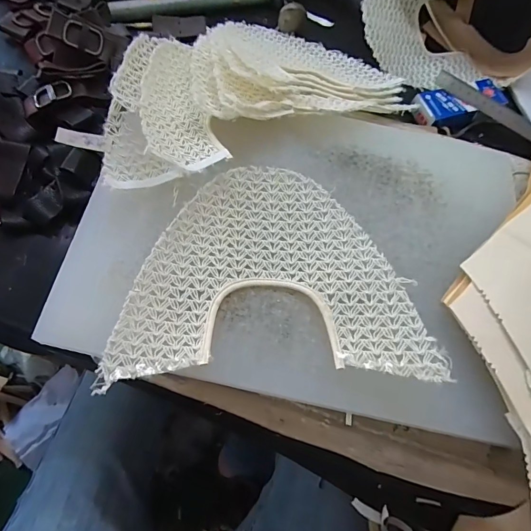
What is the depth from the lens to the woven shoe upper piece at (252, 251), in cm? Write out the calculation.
Edge pixels: (97, 368), (449, 357)
True size parallel to the image plane ≈ 26.0 cm
Apparent size = √((449 − 97)² + (368 − 357)²) = 352 px
Focal length ≈ 380 px
Depth = focal length × true size / apparent size = 380 × 26.0 / 352 = 28.1 cm
